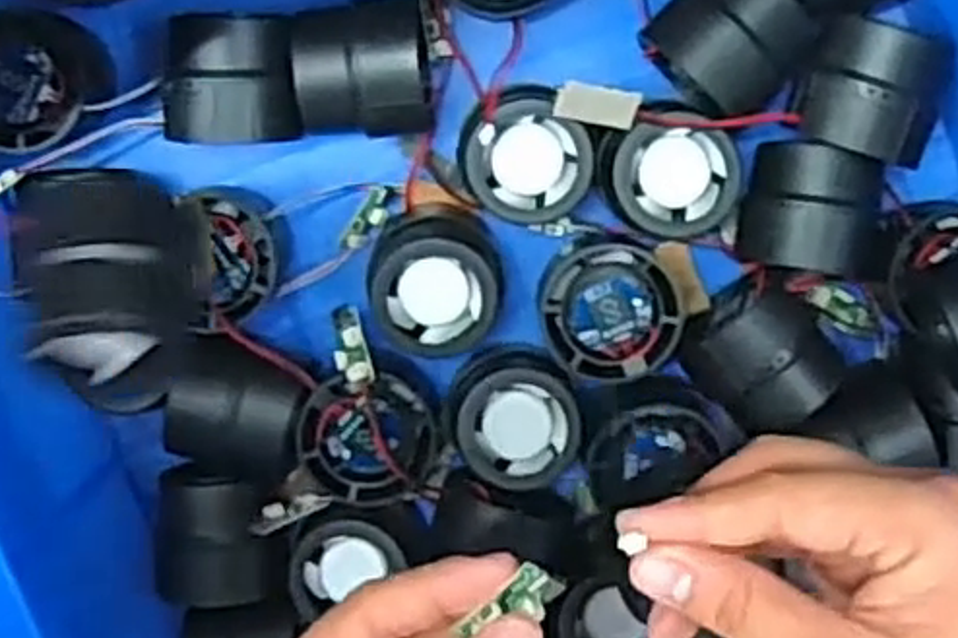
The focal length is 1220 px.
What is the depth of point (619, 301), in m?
0.46
